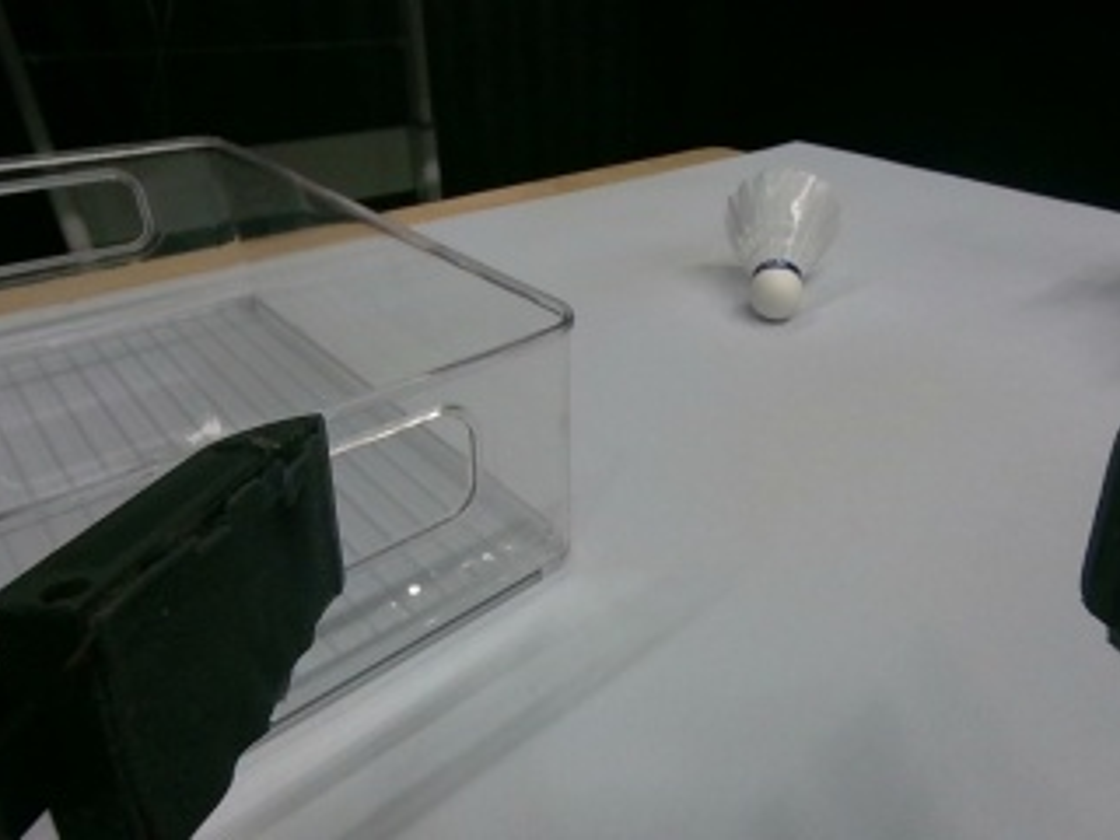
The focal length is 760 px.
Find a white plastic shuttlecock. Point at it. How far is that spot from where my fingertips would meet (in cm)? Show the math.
Where the fingertips would meet: at (709, 463), depth ~ 11.2 cm
White plastic shuttlecock: at (782, 201), depth ~ 38.9 cm
Forward = object depth - fingertip depth = 38.9 - 11.2 = 27.7 cm
Right of the fingertips ~ 6.4 cm
Down from the fingertips ~ -11.8 cm
Distance = sqrt(forward**2 + right**2 + down**2) = sqrt(27.7**2 + 6.4**2 + (-11.8)**2) = 30.8 cm
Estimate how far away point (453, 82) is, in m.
1.741
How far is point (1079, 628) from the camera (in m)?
0.211
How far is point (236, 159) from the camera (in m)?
0.319
